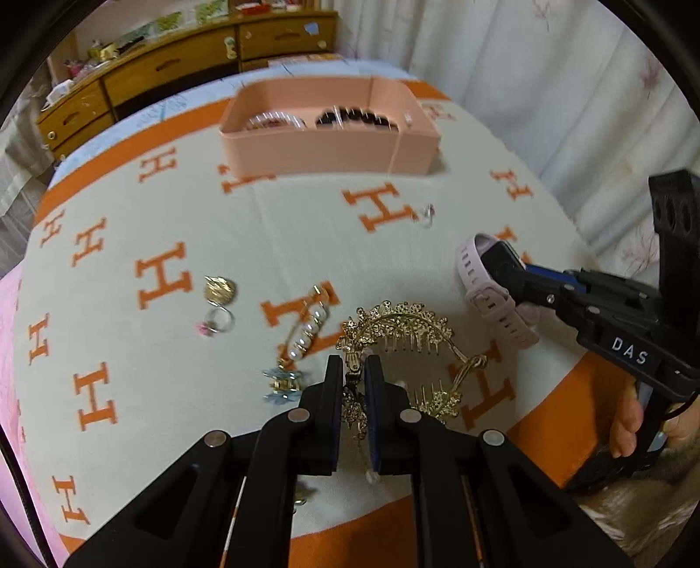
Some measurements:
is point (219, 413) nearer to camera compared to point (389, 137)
yep
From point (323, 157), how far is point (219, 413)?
about 197 millimetres
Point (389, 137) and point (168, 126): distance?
about 285 millimetres
